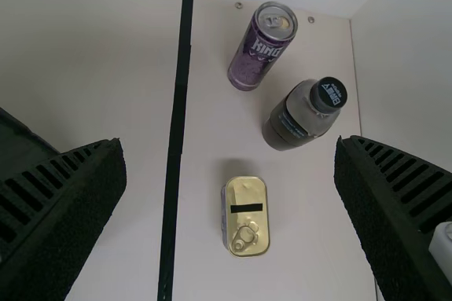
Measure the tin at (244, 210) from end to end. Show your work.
Actual size ≈ 9.9 cm
Endpoints: (242, 176), (247, 256)
Apparent size = √((247 − 242)² + (256 − 176)²) = 80 px
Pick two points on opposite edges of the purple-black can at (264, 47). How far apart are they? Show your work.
Actual size ≈ 5.3 cm
Endpoints: (243, 38), (279, 55)
Apparent size = √((279 − 243)² + (55 − 38)²) = 40 px
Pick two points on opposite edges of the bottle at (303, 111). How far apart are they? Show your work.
Actual size ≈ 6.4 cm
Endpoints: (287, 95), (324, 132)
Apparent size = √((324 − 287)² + (132 − 95)²) = 52 px
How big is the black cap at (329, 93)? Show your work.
Actual size ≈ 4.2 cm
Endpoints: (315, 108), (341, 82)
Apparent size = √((341 − 315)² + (108 − 82)²) = 37 px
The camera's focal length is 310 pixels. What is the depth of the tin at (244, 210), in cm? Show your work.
Depth = focal length × actual size / apparent size = 310 × 9.9 / 80 = 38.4 cm
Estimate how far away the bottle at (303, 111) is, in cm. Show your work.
Depth = focal length × actual size / apparent size = 310 × 6.4 / 52 = 38.2 cm
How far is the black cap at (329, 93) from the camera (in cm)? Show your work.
Depth = focal length × actual size / apparent size = 310 × 4.2 / 37 = 35.2 cm
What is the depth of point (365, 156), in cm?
9.8
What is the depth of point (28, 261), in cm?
6.2
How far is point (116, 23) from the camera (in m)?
0.471
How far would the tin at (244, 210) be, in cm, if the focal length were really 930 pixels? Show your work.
Depth = focal length × actual size / apparent size = 930 × 9.9 / 80 = 115.1 cm
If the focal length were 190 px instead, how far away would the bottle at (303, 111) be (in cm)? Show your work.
Depth = focal length × actual size / apparent size = 190 × 6.4 / 52 = 23.4 cm
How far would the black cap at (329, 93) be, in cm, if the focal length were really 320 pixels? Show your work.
Depth = focal length × actual size / apparent size = 320 × 4.2 / 37 = 36.3 cm
